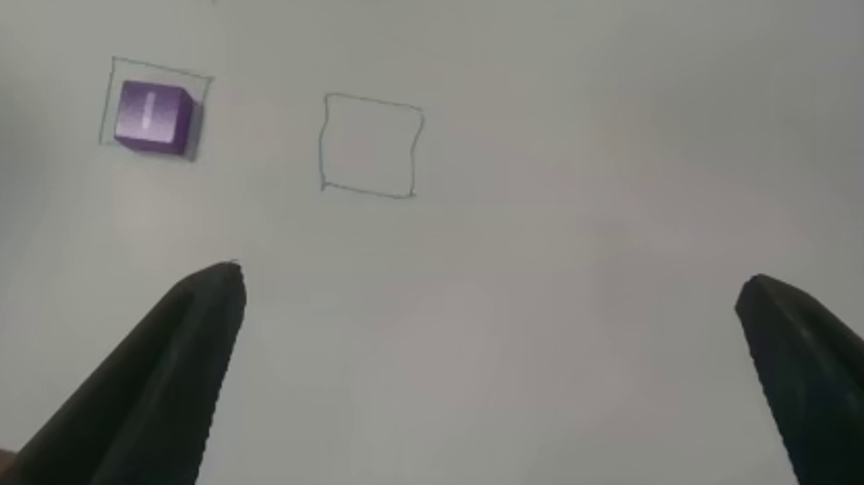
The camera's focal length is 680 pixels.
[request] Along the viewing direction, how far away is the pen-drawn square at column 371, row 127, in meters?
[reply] Around 0.340 meters.
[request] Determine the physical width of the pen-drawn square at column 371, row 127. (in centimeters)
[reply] Around 4.6 centimeters.
